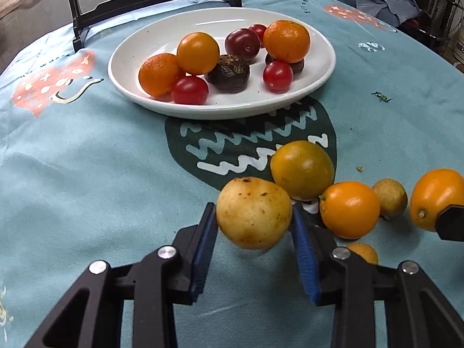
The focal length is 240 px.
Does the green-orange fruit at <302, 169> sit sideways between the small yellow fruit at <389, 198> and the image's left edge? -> yes
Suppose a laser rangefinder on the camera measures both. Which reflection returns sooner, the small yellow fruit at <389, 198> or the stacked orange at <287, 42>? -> the small yellow fruit
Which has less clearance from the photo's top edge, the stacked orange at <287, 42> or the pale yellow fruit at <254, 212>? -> the stacked orange
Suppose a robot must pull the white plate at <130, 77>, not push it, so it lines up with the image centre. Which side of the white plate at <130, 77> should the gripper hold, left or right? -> right
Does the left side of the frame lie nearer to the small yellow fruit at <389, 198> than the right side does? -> no
